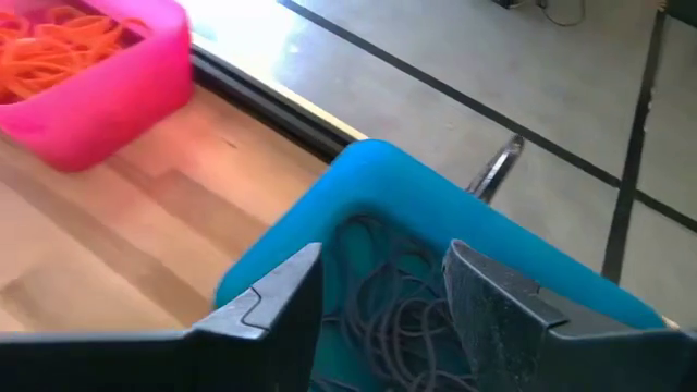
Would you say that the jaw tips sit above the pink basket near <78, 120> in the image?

No

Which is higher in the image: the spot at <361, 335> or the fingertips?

The fingertips

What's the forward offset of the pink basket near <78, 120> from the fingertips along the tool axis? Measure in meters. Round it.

Around 0.11 meters

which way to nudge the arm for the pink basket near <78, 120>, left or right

Left

